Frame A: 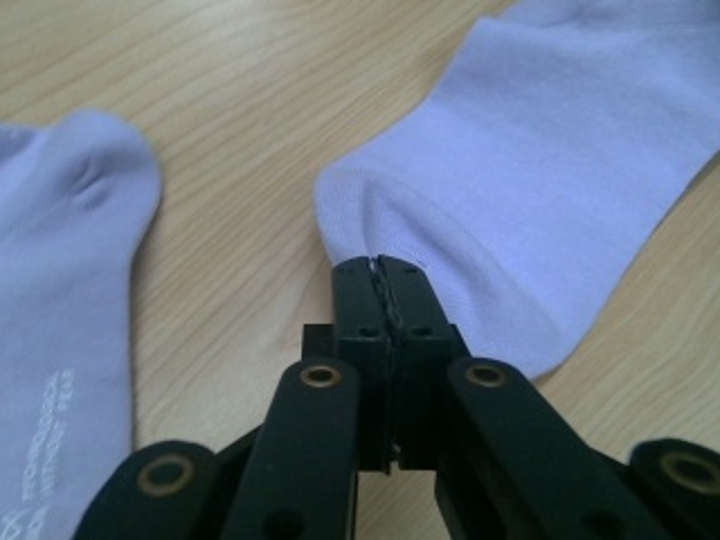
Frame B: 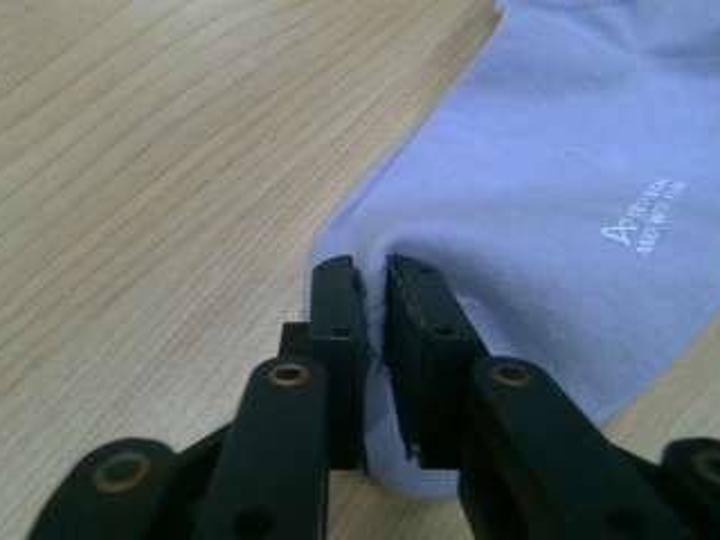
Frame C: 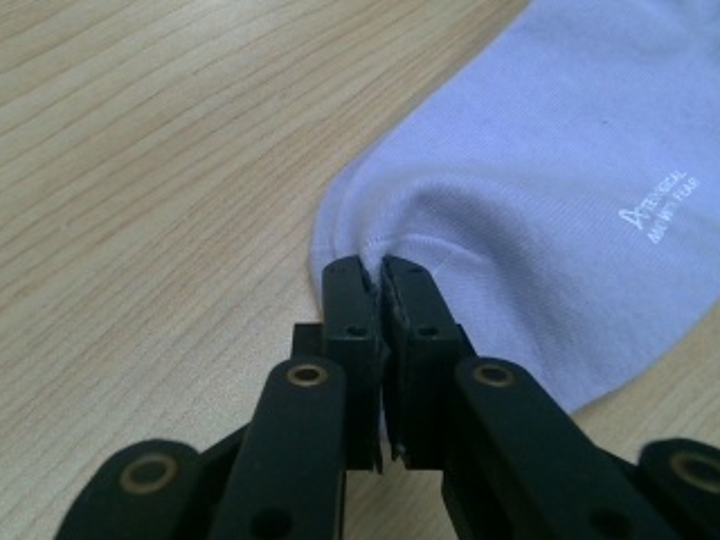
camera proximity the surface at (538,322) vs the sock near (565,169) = surface at (538,322)
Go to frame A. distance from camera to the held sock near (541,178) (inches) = 6.1
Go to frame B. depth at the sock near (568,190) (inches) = 4.6
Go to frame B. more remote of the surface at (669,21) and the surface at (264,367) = surface at (669,21)
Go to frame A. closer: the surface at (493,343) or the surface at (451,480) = surface at (451,480)
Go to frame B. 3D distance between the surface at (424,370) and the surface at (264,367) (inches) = 1.0
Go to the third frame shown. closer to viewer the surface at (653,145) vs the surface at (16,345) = surface at (16,345)
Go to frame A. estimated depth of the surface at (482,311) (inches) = 5.0
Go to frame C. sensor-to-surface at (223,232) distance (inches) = 4.8
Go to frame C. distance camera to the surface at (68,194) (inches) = 4.8
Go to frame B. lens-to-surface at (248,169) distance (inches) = 5.4
